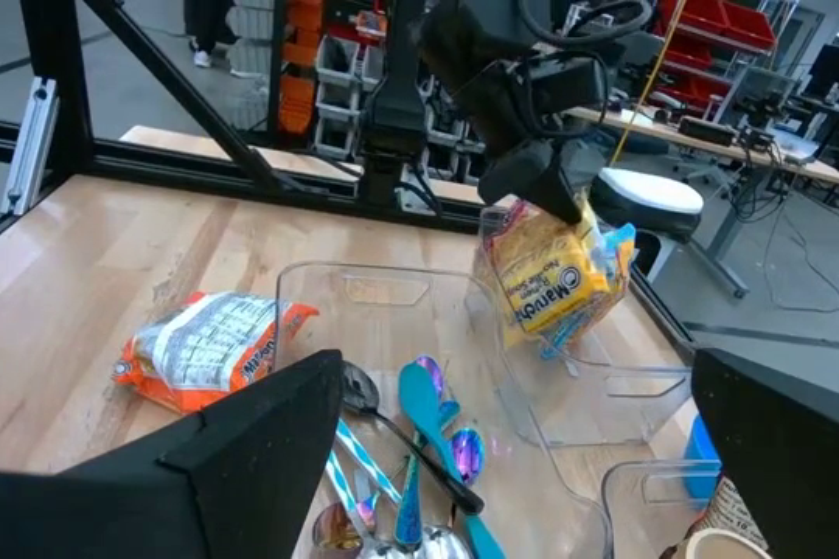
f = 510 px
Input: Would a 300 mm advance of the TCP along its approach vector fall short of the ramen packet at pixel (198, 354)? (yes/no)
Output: No
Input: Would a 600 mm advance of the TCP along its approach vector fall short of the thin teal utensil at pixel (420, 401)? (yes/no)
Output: No
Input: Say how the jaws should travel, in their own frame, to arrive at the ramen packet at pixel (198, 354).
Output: Shift 204 mm to the left, 118 mm down and 224 mm forward.
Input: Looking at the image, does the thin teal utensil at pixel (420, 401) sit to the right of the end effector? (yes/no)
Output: No
